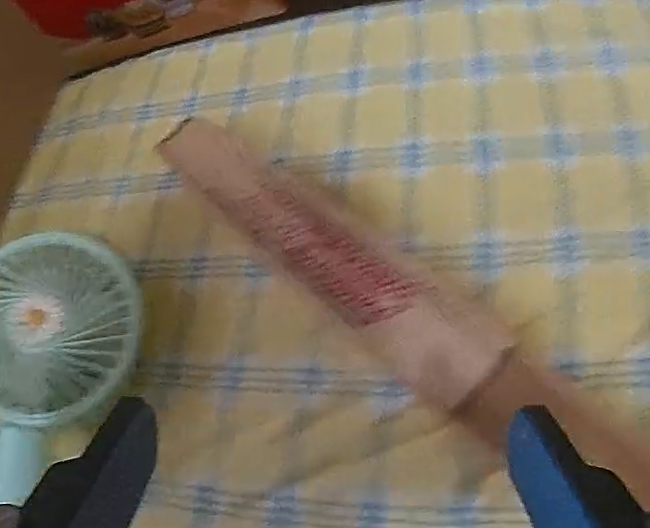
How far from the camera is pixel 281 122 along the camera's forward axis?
260mm

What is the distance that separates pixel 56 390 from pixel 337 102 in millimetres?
172

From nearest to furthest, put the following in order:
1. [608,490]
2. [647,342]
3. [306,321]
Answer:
[608,490]
[647,342]
[306,321]

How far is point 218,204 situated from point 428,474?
0.131 meters

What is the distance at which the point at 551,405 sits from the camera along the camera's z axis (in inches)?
6.26

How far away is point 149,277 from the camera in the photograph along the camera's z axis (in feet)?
0.797

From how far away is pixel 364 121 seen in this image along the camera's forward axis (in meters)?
0.244

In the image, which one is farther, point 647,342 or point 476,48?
point 476,48

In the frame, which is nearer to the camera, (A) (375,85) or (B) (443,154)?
(B) (443,154)

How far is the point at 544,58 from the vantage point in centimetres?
22.9

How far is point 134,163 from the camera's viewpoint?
0.280m

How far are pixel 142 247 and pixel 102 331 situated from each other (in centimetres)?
5.7

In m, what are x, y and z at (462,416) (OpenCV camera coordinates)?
(0.043, 0.047, 0.169)

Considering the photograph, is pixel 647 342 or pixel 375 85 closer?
pixel 647 342

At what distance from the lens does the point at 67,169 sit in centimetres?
29.7

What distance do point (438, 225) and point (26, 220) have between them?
0.226m

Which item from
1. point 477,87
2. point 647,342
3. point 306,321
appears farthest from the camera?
point 477,87

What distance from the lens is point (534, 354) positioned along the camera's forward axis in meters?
0.175

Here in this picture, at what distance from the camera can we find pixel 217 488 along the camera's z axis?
18.9 cm

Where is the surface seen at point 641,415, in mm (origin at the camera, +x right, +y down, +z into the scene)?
(99, 48, 155)

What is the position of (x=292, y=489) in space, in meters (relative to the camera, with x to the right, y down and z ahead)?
(-0.011, 0.076, 0.181)

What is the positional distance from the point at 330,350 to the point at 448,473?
0.061m
